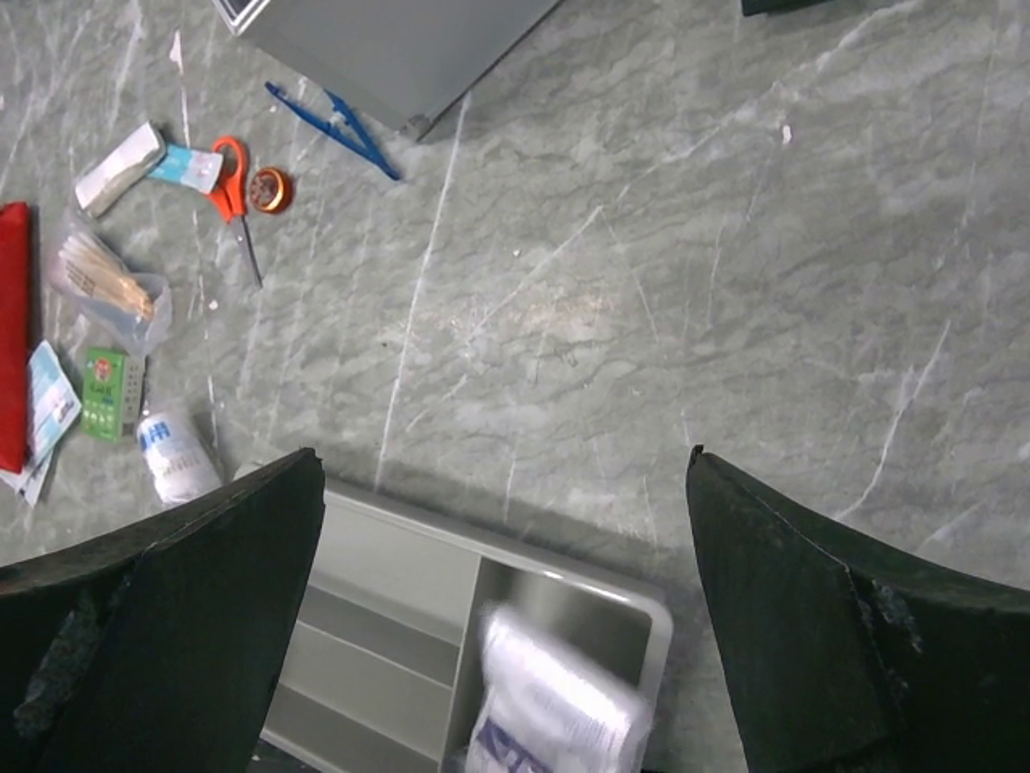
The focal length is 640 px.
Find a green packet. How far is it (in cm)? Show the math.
Position in the image: (113, 390)
Opposite edges: (107, 438), (117, 352)
Span in pixels = √((117 - 107)² + (438 - 352)²) = 87 px
Physical span ≈ 5.6 cm
Distance from the camera = focal length × physical span / span in pixels = 640 × 5.6 / 87 = 41.2 cm
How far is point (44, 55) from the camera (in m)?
0.438
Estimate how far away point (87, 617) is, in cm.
6.9
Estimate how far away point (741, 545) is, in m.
0.111
